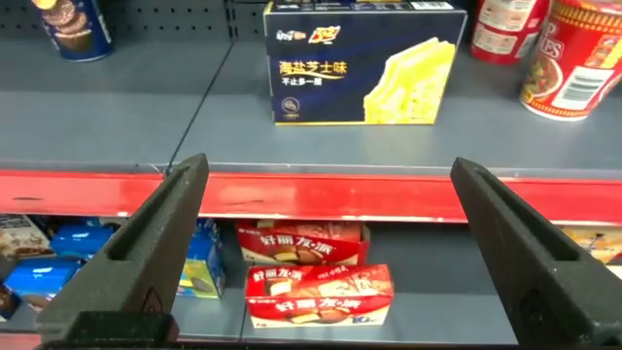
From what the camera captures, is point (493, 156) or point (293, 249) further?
point (293, 249)

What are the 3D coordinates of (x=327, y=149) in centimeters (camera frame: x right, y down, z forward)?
(1.7, -2.3, 30.3)

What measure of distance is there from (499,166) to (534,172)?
30mm

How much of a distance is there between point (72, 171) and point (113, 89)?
5.34 inches

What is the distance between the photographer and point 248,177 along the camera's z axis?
28.2 cm

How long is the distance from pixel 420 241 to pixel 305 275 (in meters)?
0.309

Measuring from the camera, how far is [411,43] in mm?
279

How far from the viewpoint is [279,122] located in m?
0.330

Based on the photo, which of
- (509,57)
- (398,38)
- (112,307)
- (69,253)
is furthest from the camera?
(69,253)

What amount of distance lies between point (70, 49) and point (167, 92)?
0.541 feet

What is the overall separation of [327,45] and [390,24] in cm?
5.5

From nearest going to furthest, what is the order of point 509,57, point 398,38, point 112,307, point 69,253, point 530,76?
point 112,307 < point 398,38 < point 530,76 < point 509,57 < point 69,253

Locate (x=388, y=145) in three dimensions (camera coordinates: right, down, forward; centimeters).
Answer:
(7.6, -2.8, 30.8)

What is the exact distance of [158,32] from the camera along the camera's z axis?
1.628 feet

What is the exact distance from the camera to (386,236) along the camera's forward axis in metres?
0.725

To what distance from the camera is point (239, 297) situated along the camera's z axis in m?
0.635

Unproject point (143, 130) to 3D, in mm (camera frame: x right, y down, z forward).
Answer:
(-169, -44, 325)

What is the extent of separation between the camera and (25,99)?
363 millimetres

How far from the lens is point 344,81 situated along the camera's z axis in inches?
11.83

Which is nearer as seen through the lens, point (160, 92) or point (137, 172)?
point (137, 172)

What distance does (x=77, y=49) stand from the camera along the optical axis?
1.382 feet

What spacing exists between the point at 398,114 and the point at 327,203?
0.121 m

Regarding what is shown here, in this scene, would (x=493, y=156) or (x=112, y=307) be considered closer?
(x=112, y=307)
